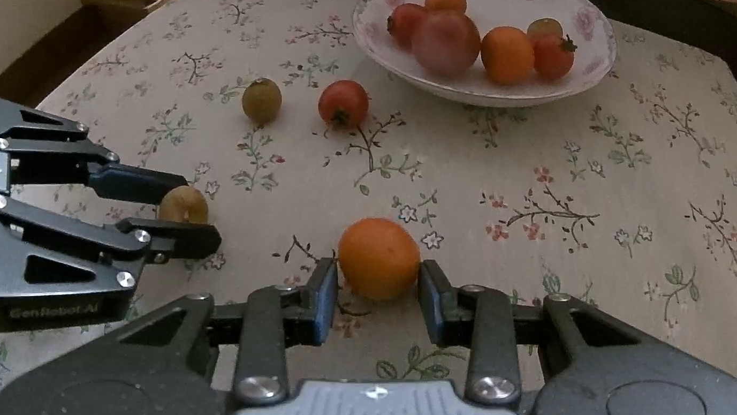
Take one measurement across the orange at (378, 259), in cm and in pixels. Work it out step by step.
True size ~ 3.0 cm
Opposite edges: (378, 217), (378, 302)
Size in the image = 302 - 217 = 85 px
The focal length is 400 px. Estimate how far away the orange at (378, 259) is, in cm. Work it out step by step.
Depth = focal length * true size / size in the image = 400 * 3.0 / 85 = 14.1 cm
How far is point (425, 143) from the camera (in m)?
0.221
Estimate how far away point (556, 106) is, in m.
0.231
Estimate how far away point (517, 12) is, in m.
0.287
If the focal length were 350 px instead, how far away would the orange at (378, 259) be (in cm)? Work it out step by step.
Depth = focal length * true size / size in the image = 350 * 3.0 / 85 = 12.4 cm
